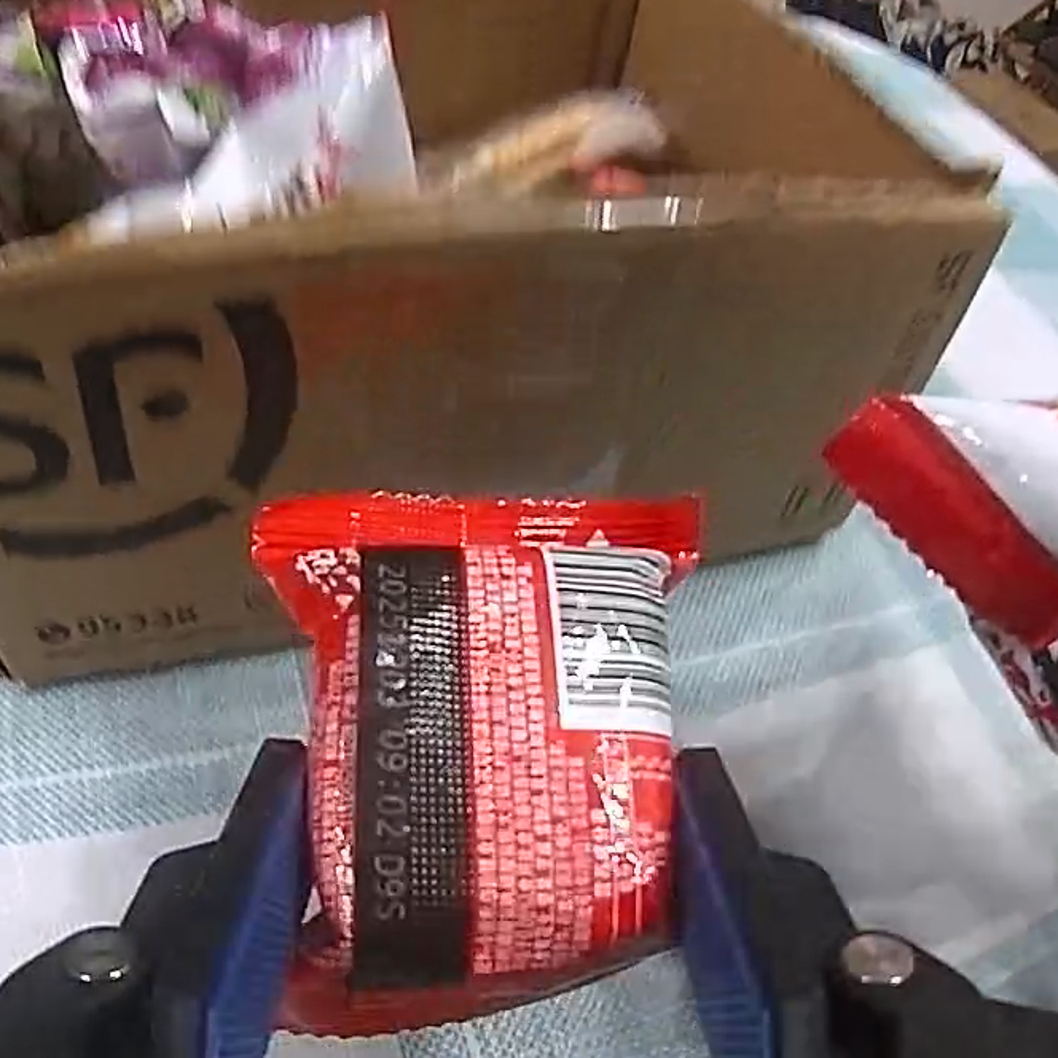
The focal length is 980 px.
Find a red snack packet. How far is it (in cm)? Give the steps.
Position in the image: (488, 748)
Edge pixels: (308, 768), (671, 745)
Apparent size = sqrt((671 - 308)^2 + (768 - 745)^2) = 364 px
True size: about 4.4 cm
Depth = focal length * true size / apparent size = 980 * 4.4 / 364 = 11.8 cm
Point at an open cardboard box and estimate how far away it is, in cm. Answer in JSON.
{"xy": [424, 413], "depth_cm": 15.8}
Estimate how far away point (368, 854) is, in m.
0.11
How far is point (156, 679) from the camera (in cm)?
20.3
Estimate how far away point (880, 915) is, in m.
0.18
